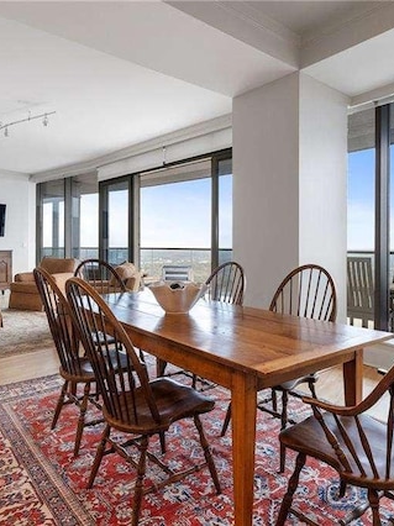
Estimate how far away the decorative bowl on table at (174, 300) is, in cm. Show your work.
Opposite edges: (148, 288), (207, 289)
Physical size ~ 32.1 cm
Apparent size = sqrt((207 - 148)**2 + (289 - 288)**2) = 59 px
Focal length ~ 380 px
Distance = focal length * physical size / apparent size = 380 * 32.1 / 59 = 206.7 cm
